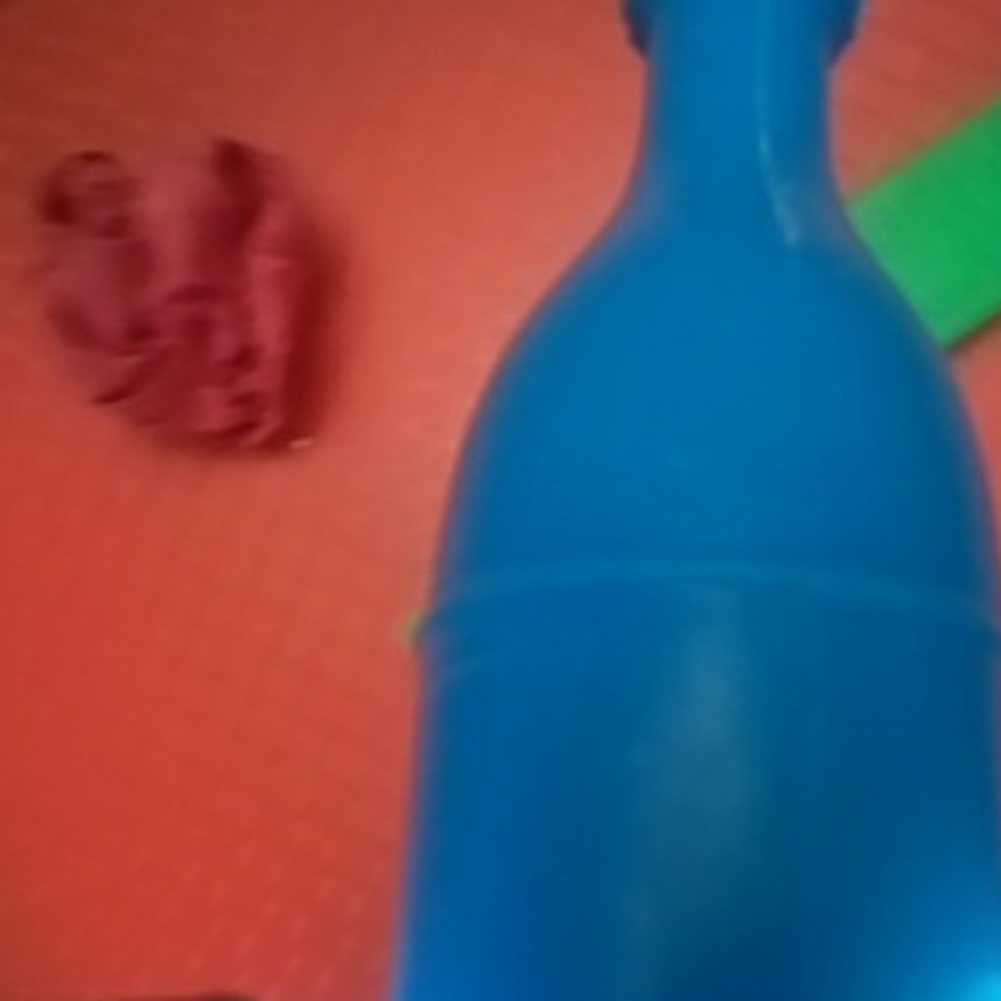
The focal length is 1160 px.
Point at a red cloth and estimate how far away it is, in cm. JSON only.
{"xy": [180, 264], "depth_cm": 16.1}
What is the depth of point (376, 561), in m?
0.201
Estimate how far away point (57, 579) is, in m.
0.202
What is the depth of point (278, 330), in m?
0.172
